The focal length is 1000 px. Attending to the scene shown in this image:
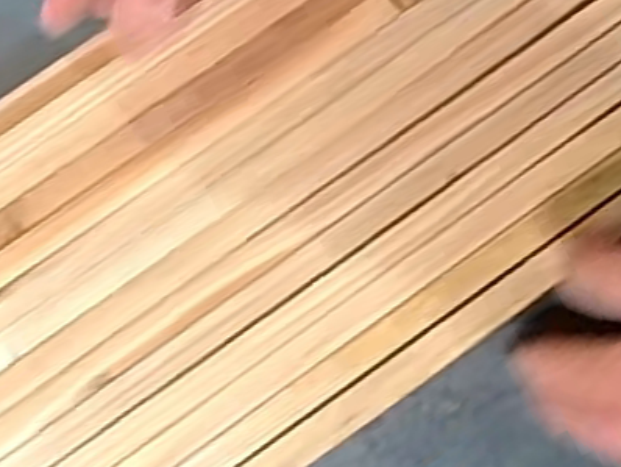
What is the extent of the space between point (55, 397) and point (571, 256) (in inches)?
10.66

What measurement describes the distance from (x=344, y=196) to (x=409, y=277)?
0.178 ft

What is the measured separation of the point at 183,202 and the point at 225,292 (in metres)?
0.053

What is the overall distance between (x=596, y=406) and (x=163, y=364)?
21.1 cm

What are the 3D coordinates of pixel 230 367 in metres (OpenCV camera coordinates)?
(-0.041, 0.067, 0.505)

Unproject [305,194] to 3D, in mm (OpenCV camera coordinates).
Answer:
(-3, -21, 525)

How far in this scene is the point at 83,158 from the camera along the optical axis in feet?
1.720

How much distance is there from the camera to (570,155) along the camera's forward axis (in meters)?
0.527

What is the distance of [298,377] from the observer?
1.650ft

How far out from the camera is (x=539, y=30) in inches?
21.40

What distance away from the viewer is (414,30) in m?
0.544

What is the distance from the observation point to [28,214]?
1.701 ft

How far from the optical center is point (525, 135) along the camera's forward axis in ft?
1.745

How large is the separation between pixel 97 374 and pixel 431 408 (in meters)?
0.179

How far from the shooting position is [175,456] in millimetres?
495

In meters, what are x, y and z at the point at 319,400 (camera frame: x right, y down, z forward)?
(0.004, 0.083, 0.501)

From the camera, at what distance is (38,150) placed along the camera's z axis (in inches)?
20.64

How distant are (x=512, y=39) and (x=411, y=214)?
112 millimetres
